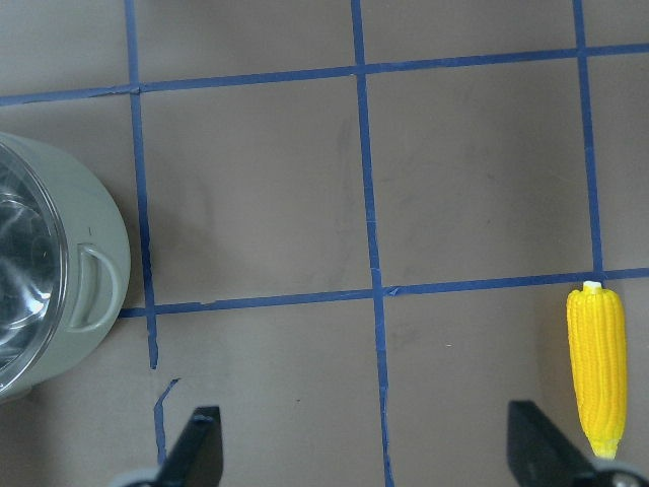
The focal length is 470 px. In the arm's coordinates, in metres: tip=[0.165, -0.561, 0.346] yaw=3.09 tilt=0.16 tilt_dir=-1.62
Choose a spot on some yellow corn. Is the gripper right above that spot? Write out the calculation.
Yellow corn: at (595, 311)
Spot straight below the gripper: (341, 315)
Offset right in the picture: about 0.249 m
Offset up in the picture: about 0.003 m
Picture right, in the arm's axes = (cos(yaw), sin(yaw)) = (cos(3.09), sin(3.09)) = (-0.999, 0.052)
Picture up, in the arm's axes = (-sin(yaw), cos(yaw)) = (-0.052, -0.999)
Move = offset right * picture right + offset up * picture up = 0.249 * (-0.999, 0.052) + 0.003 * (-0.052, -0.999) = (-0.249, 0.010) m
Target = tip + move = (0.165, -0.561) + (-0.249, 0.010) = (-0.084, -0.551) m
Length of the move = sqrt((-0.249)^2 + 0.010^2) = 0.249 m
Lined up (within 0.02 m)? 0.249 >= 0.02, so no
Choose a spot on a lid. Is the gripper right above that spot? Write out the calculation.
Lid: at (32, 240)
Spot straight below the gripper: (341, 315)
Offset right in the picture: about -0.291 m
Offset up in the picture: about 0.083 m
Picture right, in the arm's axes = (cos(yaw), sin(yaw)) = (cos(3.09), sin(3.09)) = (-0.999, 0.052)
Picture up, in the arm's axes = (-sin(yaw), cos(yaw)) = (-0.052, -0.999)
Move = offset right * picture right + offset up * picture up = -0.291 * (-0.999, 0.052) + 0.083 * (-0.052, -0.999) = (0.286, -0.098) m
Target = tip + move = (0.165, -0.561) + (0.286, -0.098) = (0.451, -0.659) m
Length of the move = sqrt(0.286^2 + (-0.098)^2) = 0.302 m
Lined up (within 0.02 m)? 0.302 >= 0.02, so no
